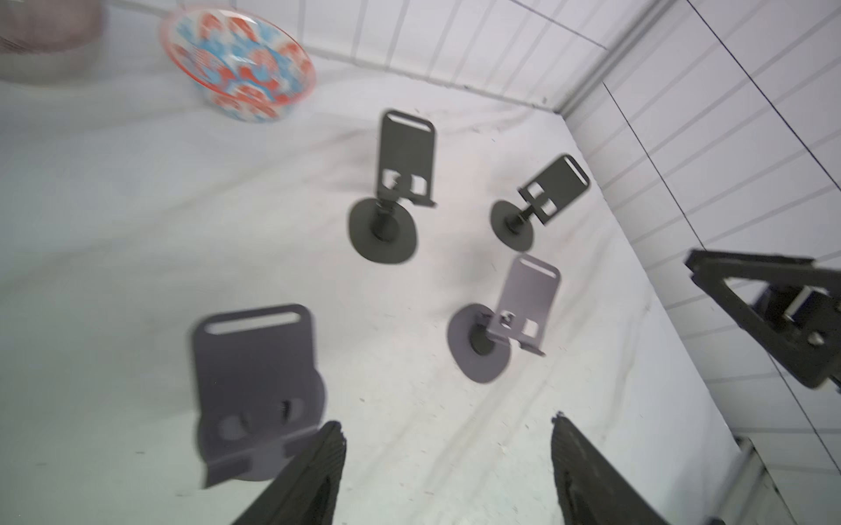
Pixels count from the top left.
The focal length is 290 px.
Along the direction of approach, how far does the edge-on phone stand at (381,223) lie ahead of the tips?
0.260 m

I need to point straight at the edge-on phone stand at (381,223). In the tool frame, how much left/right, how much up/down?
0.061 m to the left, 0.026 m down

